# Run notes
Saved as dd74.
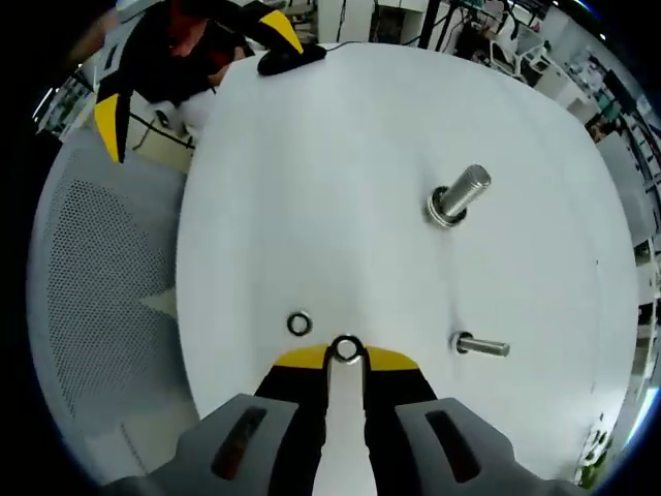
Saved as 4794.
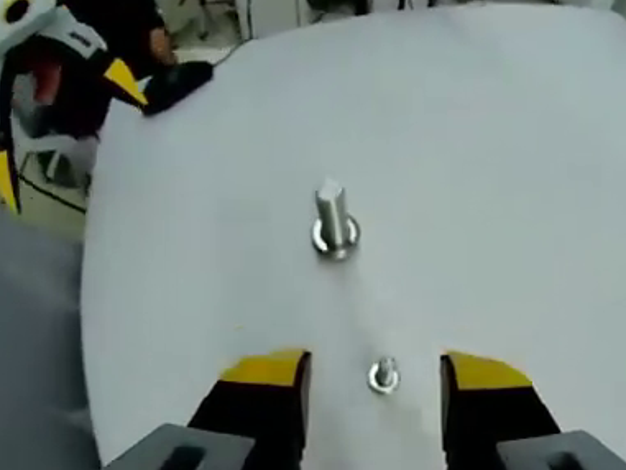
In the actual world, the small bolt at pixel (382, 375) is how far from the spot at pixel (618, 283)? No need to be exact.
217 millimeters.
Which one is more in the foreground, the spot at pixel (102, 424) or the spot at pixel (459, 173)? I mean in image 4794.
The spot at pixel (102, 424).
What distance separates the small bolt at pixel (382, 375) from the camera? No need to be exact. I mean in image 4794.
214 millimeters.
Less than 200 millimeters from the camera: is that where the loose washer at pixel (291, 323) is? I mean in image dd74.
Yes.
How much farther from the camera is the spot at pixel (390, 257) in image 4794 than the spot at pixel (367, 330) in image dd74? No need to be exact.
108 millimeters.
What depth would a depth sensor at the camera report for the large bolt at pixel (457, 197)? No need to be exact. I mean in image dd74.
136 millimeters.
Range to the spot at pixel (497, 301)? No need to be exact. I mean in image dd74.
156 millimeters.
